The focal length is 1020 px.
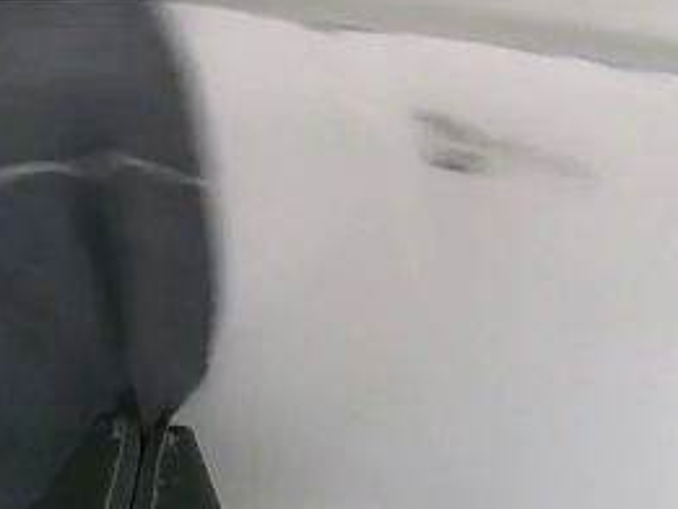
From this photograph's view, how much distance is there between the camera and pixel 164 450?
126 mm

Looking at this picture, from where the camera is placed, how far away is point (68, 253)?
17.5cm

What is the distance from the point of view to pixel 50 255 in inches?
6.80

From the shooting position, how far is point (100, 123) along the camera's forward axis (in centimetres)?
18.8

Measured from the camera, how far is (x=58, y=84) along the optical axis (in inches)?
7.37

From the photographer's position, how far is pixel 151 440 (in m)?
0.13

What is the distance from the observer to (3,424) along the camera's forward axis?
0.16m
